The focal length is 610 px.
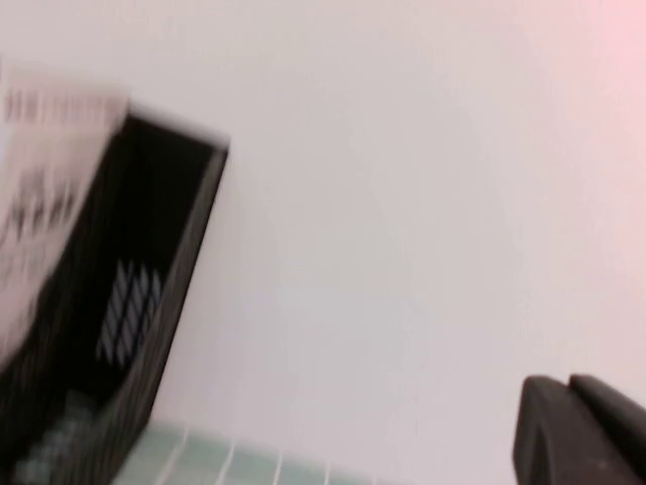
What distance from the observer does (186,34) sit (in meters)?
0.495

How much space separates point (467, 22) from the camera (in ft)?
1.607

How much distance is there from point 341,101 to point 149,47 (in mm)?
161

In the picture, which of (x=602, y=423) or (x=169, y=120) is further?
(x=169, y=120)

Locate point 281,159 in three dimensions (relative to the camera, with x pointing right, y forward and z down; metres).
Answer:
(-0.028, 0.513, -0.076)

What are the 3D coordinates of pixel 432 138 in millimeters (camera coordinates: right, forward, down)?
(98, 508, -92)

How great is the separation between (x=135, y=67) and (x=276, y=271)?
20.4 centimetres

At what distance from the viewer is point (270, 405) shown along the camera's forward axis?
550mm

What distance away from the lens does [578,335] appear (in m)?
0.538

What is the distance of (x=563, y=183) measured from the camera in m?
0.514

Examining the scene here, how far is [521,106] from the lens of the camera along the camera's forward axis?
1.648 feet

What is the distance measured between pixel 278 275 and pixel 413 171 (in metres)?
0.146

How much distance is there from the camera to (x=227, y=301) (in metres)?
0.537

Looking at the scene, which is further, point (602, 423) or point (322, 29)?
point (322, 29)

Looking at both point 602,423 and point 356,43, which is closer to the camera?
point 602,423

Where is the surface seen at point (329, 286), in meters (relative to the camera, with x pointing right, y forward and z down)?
(0.013, 0.533, 0.033)

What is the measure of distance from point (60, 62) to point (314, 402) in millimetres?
360

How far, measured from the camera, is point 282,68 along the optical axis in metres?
0.499

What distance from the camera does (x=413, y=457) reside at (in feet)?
1.825

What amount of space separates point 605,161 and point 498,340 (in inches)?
6.89

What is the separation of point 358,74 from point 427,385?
27.6 cm
